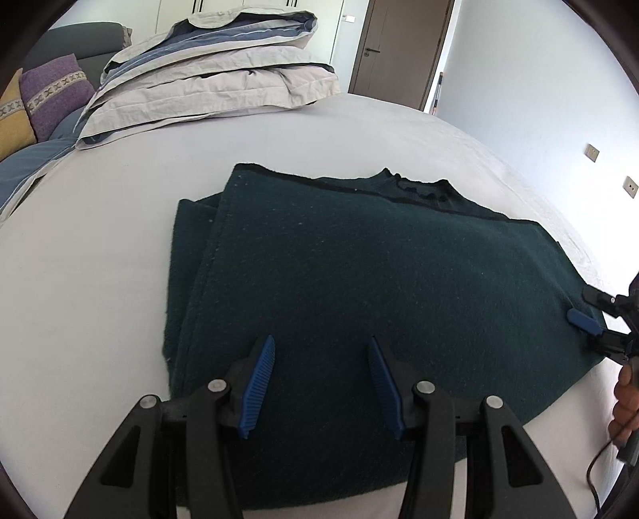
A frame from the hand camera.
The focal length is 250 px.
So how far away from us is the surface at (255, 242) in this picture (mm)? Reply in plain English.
Looking through the camera, the surface at (255, 242) is about 188 mm away.
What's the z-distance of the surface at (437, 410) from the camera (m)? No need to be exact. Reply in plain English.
The surface at (437, 410) sits 0.06 m from the camera.
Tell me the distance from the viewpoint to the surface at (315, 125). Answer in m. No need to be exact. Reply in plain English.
From the viewpoint of this photo, the surface at (315, 125) is 0.41 m away.
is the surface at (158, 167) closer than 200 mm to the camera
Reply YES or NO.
NO
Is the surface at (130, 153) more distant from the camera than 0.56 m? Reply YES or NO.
NO
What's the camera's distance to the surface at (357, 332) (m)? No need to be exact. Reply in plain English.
The range from the camera to the surface at (357, 332) is 0.15 m.
